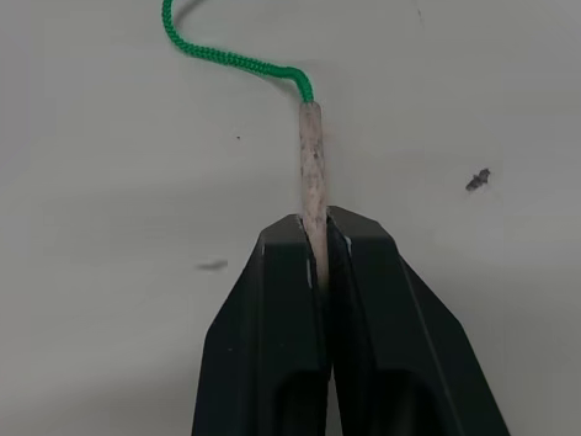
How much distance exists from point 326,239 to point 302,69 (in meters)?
0.054

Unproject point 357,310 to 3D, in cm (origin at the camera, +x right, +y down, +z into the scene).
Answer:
(0.9, 1.2, 6.6)

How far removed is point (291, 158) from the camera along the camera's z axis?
0.384ft

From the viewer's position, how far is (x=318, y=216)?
0.294 feet

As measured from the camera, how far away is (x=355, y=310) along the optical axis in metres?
0.067

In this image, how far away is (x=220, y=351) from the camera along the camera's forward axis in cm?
6.6

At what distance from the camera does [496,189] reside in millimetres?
116

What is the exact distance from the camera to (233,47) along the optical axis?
125 millimetres

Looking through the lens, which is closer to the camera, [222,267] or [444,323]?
[444,323]

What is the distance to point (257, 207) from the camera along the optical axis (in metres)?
0.112

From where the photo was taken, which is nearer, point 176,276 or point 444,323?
point 444,323

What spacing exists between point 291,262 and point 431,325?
2.2 cm

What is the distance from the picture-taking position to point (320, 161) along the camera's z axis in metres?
0.098

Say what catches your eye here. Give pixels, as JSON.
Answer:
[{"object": "table", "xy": [512, 48]}, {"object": "lace", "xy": [203, 51]}]

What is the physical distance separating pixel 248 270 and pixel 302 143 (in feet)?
0.111

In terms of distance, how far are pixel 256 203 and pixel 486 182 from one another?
0.055m

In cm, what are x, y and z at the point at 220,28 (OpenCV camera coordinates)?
(-1.9, -5.1, 12.7)
